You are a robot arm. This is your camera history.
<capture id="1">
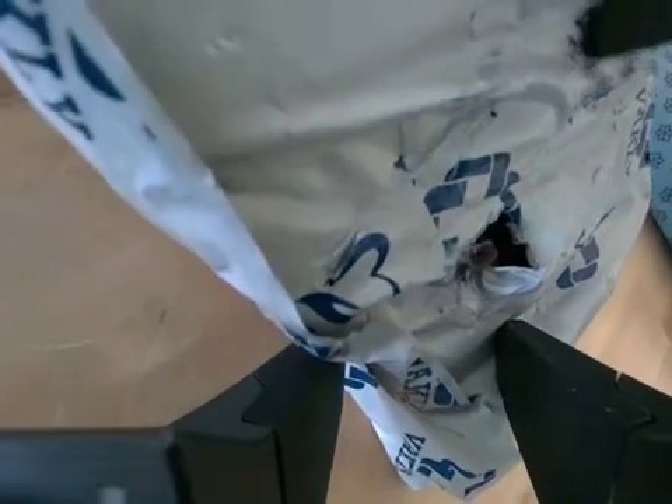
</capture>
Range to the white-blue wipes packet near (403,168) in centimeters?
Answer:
8.0 centimetres
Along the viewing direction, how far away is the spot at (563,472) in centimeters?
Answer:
7.0 centimetres
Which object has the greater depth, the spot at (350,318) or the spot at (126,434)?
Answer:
the spot at (350,318)
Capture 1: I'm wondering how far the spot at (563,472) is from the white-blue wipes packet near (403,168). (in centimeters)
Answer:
5.8 centimetres
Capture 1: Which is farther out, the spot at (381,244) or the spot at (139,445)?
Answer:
the spot at (381,244)
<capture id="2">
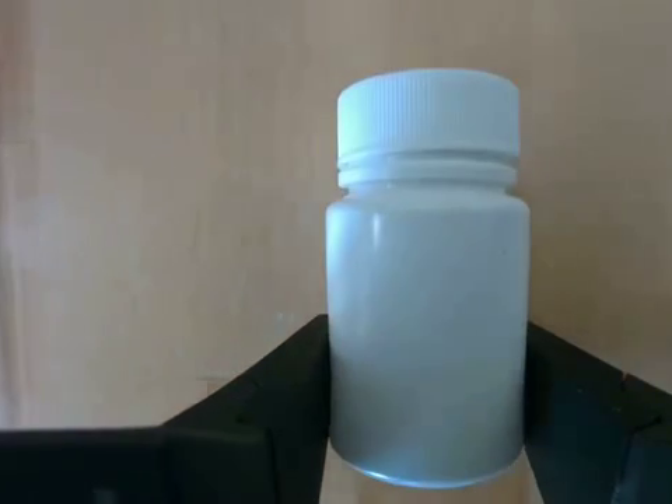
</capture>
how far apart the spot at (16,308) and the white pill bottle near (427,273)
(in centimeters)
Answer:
10.9 centimetres
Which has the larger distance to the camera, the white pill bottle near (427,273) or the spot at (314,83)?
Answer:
the spot at (314,83)
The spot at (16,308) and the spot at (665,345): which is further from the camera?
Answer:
the spot at (16,308)
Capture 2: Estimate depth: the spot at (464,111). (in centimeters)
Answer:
7.6 centimetres
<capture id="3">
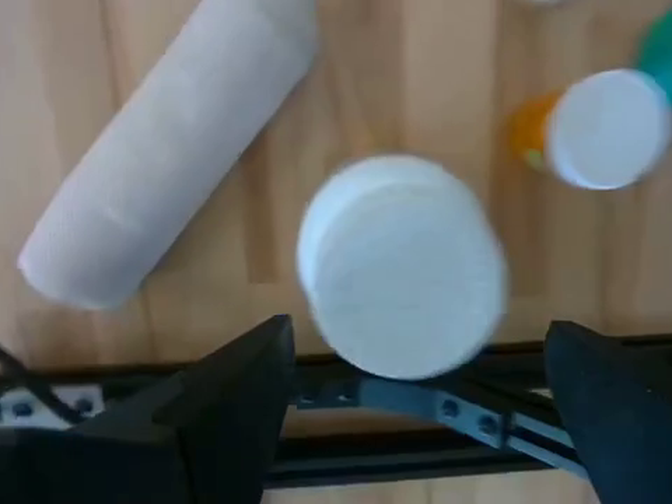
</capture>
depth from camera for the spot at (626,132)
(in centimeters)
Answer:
15.6 centimetres
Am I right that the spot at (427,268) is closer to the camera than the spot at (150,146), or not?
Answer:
yes
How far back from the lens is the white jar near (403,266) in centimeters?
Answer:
10.8 centimetres
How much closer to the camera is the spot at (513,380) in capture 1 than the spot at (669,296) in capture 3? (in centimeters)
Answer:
14.9 centimetres
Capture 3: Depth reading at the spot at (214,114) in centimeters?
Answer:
18.1 centimetres
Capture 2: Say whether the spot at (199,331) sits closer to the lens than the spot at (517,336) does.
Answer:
no
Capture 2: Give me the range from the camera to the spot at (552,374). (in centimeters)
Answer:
7.6 centimetres
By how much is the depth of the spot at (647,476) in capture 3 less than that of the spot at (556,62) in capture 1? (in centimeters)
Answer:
2.1 centimetres
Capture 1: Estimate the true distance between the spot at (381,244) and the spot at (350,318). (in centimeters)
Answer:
1.4 centimetres
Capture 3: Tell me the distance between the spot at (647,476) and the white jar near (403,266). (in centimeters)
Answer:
6.2 centimetres
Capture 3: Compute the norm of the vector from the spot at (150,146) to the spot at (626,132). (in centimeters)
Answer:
17.8 centimetres
